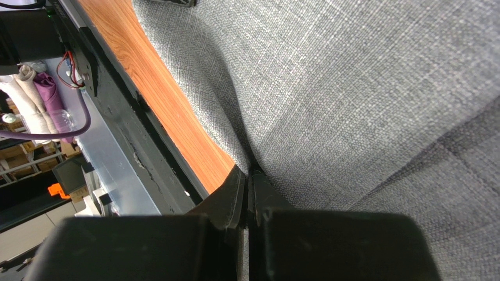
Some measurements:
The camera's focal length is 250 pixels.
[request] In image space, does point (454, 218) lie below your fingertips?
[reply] Yes.
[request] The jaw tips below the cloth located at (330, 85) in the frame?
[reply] Yes.
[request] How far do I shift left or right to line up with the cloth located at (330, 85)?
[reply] Right by 31 mm.
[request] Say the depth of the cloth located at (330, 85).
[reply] Roughly 91 mm.
